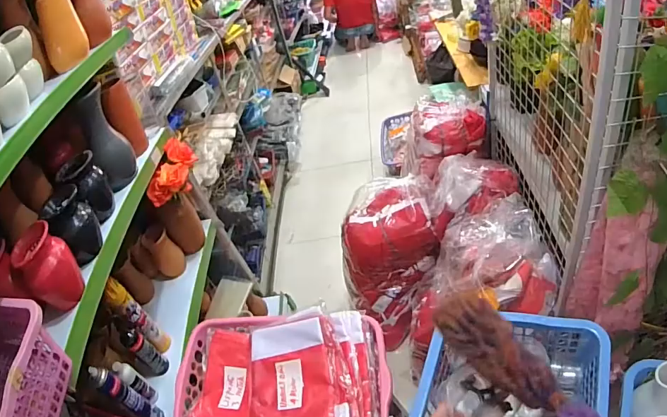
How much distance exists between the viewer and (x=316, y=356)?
82.0 cm

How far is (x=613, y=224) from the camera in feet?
2.196

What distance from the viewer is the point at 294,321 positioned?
88.8 cm

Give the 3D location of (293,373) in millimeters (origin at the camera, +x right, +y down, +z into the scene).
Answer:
(-94, 319, 806)

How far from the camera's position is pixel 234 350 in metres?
0.887

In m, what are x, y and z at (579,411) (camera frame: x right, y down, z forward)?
(0.243, 0.231, 0.375)

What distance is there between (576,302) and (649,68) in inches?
24.67

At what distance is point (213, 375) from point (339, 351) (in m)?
0.308

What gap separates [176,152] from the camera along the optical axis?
1278mm

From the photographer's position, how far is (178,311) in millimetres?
1310

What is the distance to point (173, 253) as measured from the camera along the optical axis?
1.360 m

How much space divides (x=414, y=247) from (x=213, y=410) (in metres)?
0.946

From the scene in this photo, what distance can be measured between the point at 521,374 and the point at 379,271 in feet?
3.760

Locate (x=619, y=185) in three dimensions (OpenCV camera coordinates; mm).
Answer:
(488, -31, 628)

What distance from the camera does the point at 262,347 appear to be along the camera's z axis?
2.810ft

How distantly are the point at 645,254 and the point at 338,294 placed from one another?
153.9 centimetres

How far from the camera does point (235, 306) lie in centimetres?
164.9
